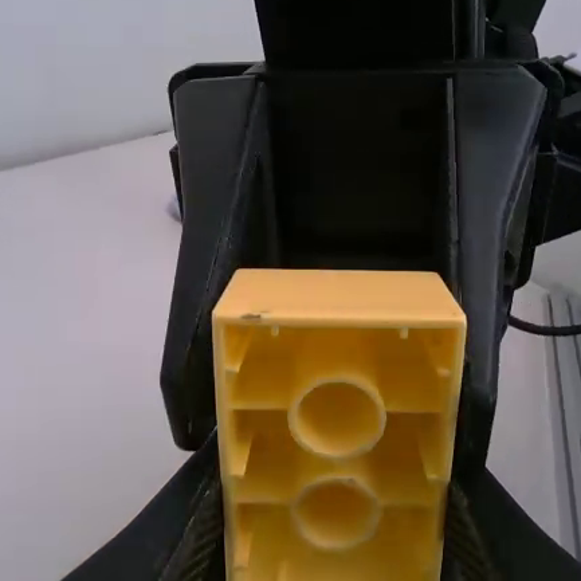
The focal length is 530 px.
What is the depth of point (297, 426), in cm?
7.1
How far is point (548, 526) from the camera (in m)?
0.47
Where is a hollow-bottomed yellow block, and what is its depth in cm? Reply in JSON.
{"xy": [338, 362], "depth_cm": 7.1}
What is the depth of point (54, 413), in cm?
36.1
